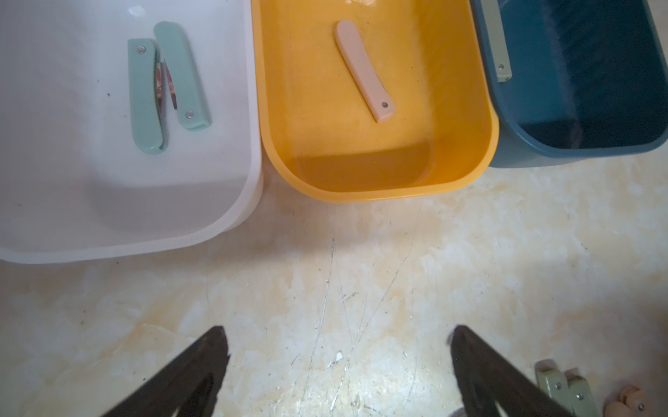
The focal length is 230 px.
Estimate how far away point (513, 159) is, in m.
0.20
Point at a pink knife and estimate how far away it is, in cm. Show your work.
Pixel: (363, 70)
Opposite edges: (339, 21), (387, 119)
Span in the image = sqrt((387 - 339)**2 + (119 - 21)**2) = 109 px
Physical span ~ 10.1 cm
Distance from the camera = focal length * physical span / span in the image = 230 * 10.1 / 109 = 21.3 cm
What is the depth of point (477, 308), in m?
0.21
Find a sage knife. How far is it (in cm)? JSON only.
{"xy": [500, 46], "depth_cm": 24.0}
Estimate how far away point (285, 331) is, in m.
0.19
